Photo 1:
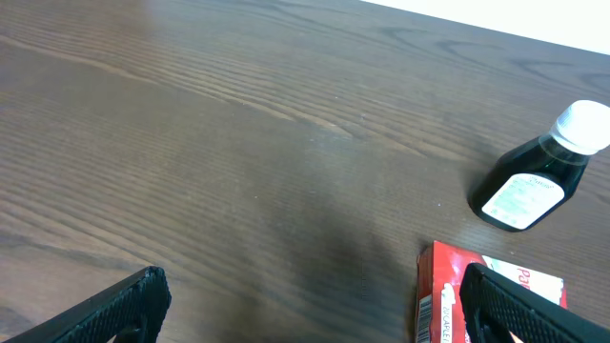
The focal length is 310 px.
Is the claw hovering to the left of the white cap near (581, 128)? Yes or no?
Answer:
Yes.
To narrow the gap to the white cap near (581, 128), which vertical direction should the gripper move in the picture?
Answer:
Up.
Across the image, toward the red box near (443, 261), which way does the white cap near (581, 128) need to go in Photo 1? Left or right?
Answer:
Left.
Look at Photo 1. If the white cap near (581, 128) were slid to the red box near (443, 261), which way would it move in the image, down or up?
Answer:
Down.
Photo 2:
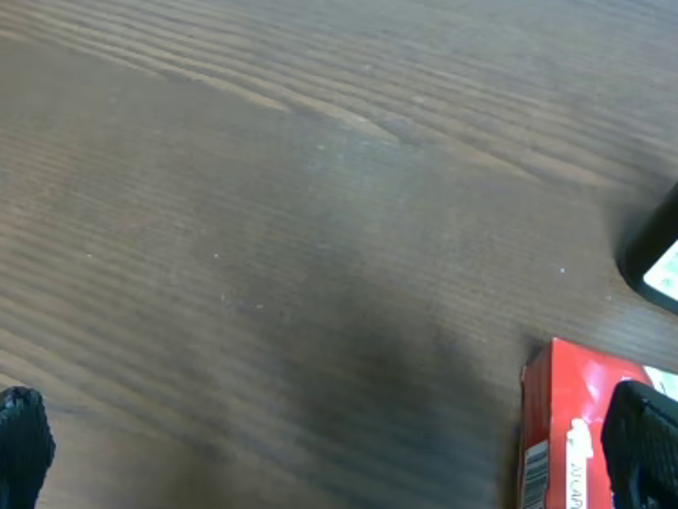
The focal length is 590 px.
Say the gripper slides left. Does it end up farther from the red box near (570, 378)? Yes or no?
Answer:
Yes.
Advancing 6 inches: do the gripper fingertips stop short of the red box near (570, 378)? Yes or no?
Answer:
No.
